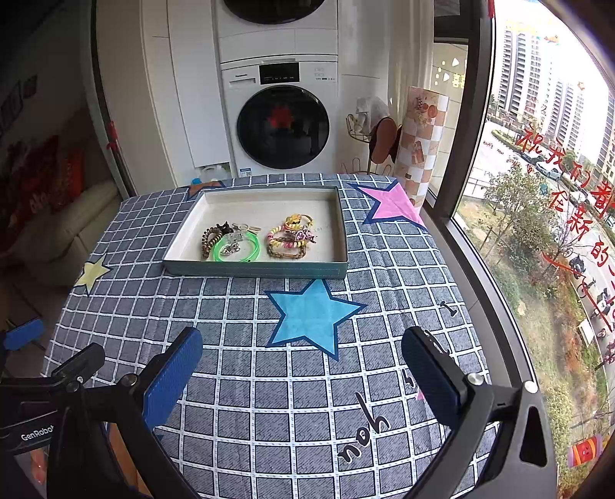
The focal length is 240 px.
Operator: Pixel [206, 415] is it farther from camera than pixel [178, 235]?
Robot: no
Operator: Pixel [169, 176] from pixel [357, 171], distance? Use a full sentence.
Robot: Pixel [169, 176] and pixel [357, 171] are 1.07m apart.
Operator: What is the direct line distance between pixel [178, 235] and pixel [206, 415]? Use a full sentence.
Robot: The Euclidean distance from pixel [178, 235] to pixel [206, 415] measures 0.30m.
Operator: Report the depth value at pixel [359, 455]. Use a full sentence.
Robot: From the lens, pixel [359, 455] is about 0.18m away.
